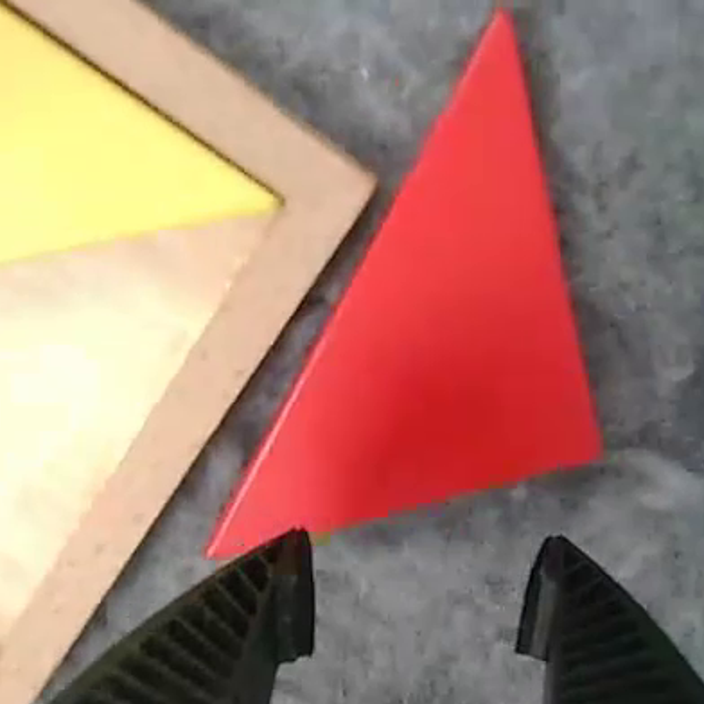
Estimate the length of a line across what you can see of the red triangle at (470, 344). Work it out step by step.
Physical size ≈ 4.6 cm
Edge pixels: (350, 280), (595, 412)
Size in the image = √((595 − 350)² + (412 − 280)²) = 278 px
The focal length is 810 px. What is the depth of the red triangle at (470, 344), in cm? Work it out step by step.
Depth = focal length × physical size / size in the image = 810 × 4.6 / 278 = 13.4 cm
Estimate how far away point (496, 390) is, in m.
0.132
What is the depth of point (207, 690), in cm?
9.4
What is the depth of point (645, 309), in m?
0.134
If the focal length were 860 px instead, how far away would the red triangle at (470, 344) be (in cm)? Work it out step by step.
Depth = focal length × physical size / size in the image = 860 × 4.6 / 278 = 14.2 cm
